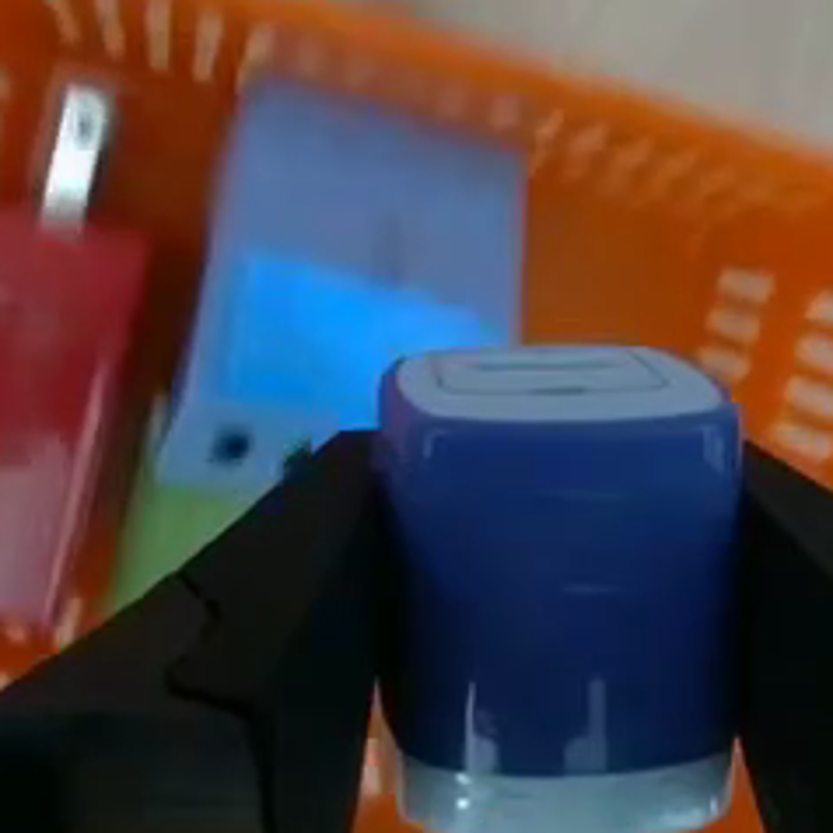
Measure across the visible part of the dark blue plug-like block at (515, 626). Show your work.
Physical span ≈ 2.5 cm
Endpoints: (397, 626), (733, 626)
Apparent span = 733 − 397 = 336 px
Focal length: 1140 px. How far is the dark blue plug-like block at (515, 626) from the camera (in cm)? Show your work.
Depth = focal length × physical span / apparent span = 1140 × 2.5 / 336 = 8.5 cm
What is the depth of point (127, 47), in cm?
16.9
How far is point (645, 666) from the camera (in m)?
0.083
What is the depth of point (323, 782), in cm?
7.5
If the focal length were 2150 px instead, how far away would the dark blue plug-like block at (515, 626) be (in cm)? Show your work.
Depth = focal length × physical span / apparent span = 2150 × 2.5 / 336 = 16.0 cm
